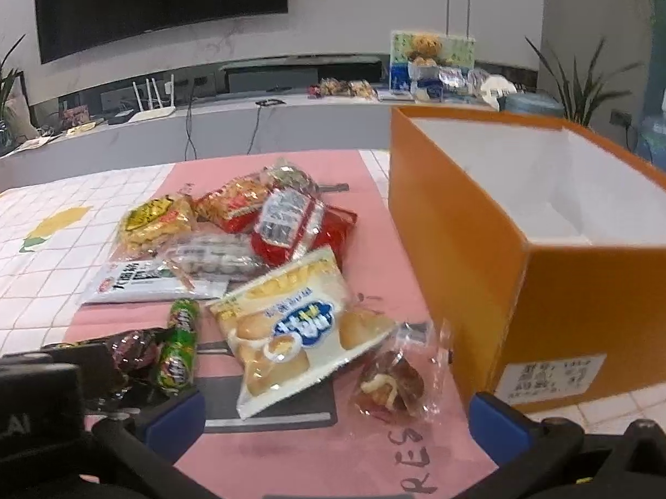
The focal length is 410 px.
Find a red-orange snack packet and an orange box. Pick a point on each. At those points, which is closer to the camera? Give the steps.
Red-orange snack packet: pixel (297, 223), depth: about 34.5 cm
Orange box: pixel (579, 275), depth: about 16.6 cm
Compare the depths: 16.6 < 34.5
Closer to the camera: orange box
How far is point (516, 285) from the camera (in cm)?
17.1
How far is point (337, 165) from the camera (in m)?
0.58
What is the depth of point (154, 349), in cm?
24.8
